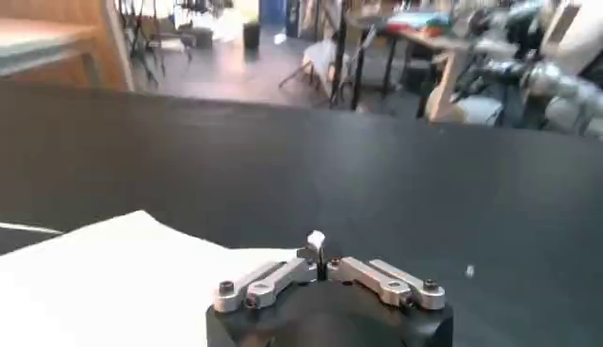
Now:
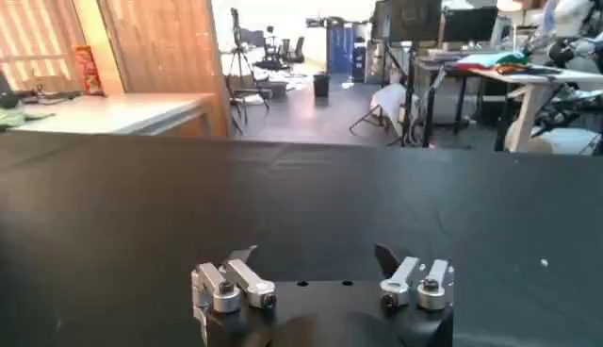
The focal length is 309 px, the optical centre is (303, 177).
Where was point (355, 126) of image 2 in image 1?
[285, 84]
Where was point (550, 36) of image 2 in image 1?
[472, 4]
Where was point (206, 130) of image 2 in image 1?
[93, 76]
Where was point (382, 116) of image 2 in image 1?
[313, 74]
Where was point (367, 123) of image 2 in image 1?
[298, 82]
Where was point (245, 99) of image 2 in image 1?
[163, 45]
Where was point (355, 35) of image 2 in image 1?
out of view
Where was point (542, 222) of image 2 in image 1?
[467, 210]
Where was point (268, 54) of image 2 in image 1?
out of view
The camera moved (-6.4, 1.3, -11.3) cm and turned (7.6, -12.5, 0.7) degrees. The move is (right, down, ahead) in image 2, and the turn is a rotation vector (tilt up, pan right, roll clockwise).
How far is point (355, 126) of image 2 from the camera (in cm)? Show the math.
In image 1: (285, 84)
Lens distortion: small
Without the rotation = (285, 84) rotated by (-7.6, 12.5, -0.7) degrees = (352, 126)
Parallax in x = 352 - 355 = -3 px, too small to triangulate
Estimated depth ≈ 374.2 cm
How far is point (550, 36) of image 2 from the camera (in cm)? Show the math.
In image 1: (472, 4)
Lens distortion: small
Without the rotation = (472, 4) rotated by (-7.6, 12.5, -0.7) degrees = (554, 30)
Parallax in y = 30 - 36 = -6 px, too small to triangulate
Estimated depth ≈ 231.7 cm
